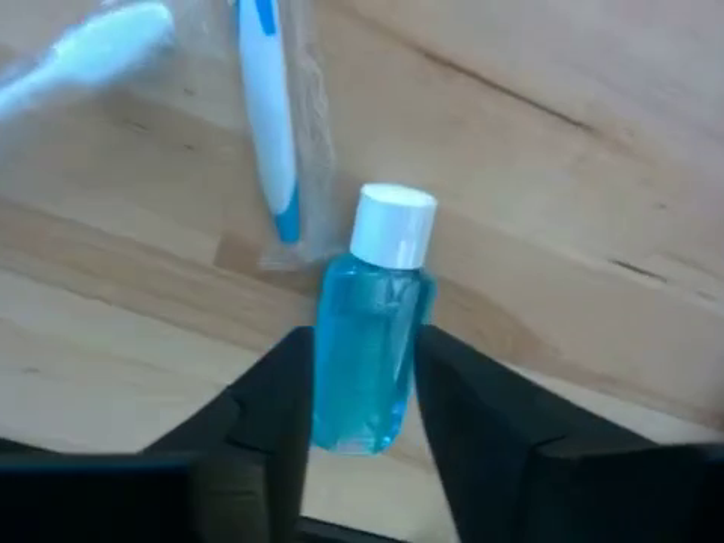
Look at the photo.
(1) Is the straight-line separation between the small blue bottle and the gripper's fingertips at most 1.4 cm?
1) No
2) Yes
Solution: 1
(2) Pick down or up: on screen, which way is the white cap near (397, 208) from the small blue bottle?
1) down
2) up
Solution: 2
